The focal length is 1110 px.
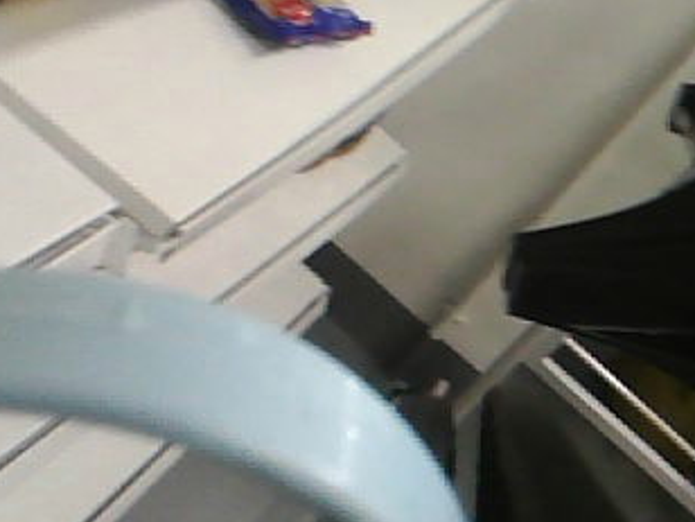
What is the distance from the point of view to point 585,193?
1.604 metres

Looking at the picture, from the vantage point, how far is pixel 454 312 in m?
1.775

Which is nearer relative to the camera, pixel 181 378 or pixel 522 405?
pixel 181 378

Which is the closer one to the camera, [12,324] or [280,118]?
[12,324]

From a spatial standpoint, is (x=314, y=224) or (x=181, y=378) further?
(x=314, y=224)

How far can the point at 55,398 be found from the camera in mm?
82

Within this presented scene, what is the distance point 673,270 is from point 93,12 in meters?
0.483

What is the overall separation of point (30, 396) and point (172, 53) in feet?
2.170

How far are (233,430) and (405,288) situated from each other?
5.614 feet

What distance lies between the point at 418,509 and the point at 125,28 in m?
0.660

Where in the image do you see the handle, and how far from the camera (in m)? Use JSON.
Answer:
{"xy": [181, 371], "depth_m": 0.084}

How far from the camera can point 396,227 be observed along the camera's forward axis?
5.760 feet

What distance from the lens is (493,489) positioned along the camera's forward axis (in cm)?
9.8

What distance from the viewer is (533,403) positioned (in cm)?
10.9

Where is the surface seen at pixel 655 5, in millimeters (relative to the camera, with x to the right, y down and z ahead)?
(425, -352, 1481)

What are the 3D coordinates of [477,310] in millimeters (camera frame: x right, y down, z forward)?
(205, 80, 1752)

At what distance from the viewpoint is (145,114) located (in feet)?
2.159

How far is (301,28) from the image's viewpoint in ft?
2.648
